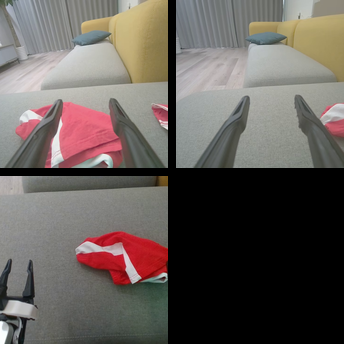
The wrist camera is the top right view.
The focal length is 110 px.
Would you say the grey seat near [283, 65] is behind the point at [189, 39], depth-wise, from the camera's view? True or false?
False

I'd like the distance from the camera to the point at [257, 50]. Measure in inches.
Roughly 47.6 inches from the viewpoint.

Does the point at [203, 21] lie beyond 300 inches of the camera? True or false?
False

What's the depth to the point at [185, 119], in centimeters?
That's 31.8 centimeters.

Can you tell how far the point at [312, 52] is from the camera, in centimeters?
101.1 centimeters from the camera.

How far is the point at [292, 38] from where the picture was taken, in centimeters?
Close to 160.7 centimeters.

